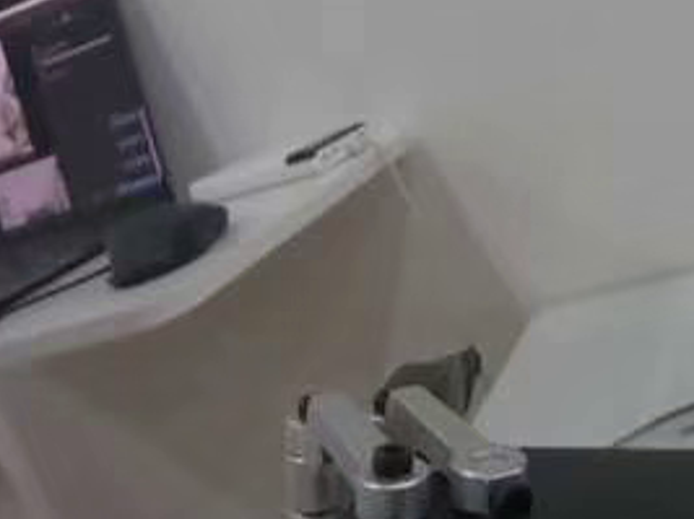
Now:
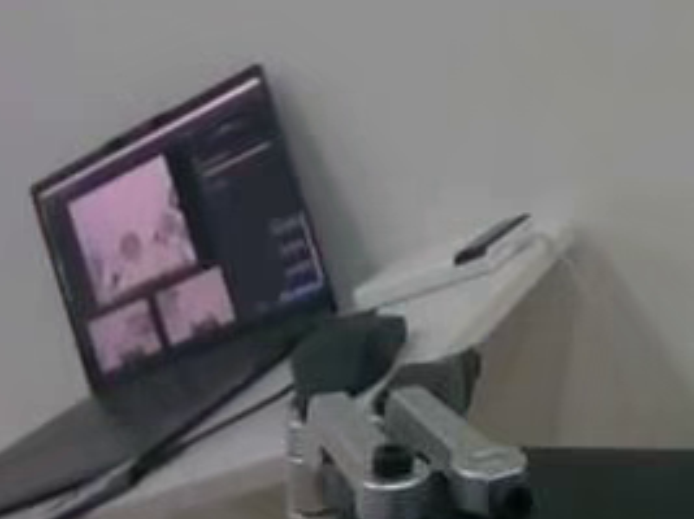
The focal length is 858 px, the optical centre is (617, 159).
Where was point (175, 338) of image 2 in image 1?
[8, 224]
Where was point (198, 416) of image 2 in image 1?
[19, 291]
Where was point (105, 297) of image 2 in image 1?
out of view
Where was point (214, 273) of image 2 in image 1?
[50, 162]
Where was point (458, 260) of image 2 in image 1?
[290, 161]
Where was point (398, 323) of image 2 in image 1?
[219, 212]
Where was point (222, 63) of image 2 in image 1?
out of view
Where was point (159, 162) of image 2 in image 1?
out of view
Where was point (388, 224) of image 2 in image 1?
[229, 124]
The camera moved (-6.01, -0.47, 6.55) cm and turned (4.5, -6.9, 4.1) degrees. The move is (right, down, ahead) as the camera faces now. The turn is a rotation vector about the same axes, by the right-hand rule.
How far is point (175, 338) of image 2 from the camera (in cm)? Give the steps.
Match in image 1: (8, 224)
Lens distortion: too large to triangulate
Depth by eye ≈ 89.1 cm
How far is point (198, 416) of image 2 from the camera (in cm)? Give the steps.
Match in image 1: (19, 291)
Lens distortion: too large to triangulate
Depth by eye ≈ 61.8 cm
